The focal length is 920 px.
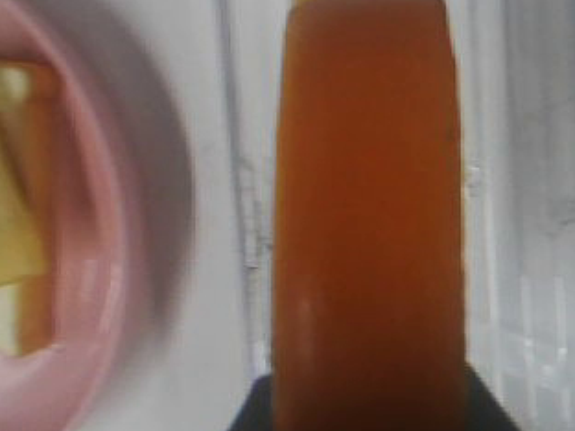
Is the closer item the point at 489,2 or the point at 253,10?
the point at 489,2

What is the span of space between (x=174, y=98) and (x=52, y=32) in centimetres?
4.7

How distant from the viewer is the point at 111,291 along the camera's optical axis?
1.144ft

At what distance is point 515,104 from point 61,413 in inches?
7.93

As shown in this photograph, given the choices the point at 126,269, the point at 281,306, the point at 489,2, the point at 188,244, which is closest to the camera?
the point at 281,306

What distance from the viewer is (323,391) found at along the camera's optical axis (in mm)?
83

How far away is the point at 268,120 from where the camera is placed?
0.331 m

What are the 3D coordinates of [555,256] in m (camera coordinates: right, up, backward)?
(0.089, -0.014, -0.303)

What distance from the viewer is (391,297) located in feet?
0.268

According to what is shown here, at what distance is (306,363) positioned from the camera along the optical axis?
0.082m

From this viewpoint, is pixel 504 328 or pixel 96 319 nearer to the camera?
pixel 504 328

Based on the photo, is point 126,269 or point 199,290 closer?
point 126,269

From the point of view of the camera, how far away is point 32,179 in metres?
0.335

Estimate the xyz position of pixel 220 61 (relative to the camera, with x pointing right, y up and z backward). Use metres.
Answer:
(-0.024, 0.055, -0.332)

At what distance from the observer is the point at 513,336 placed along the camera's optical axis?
31.1 cm

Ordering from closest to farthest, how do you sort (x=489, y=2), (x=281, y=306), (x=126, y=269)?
(x=281, y=306)
(x=489, y=2)
(x=126, y=269)

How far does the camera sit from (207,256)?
345mm

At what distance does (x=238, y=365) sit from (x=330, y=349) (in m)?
0.270

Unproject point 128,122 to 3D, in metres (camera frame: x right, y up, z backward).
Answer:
(-0.059, 0.035, -0.348)

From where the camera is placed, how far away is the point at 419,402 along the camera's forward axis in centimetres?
8.3

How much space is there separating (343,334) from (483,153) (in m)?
0.235

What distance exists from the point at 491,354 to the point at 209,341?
0.105m
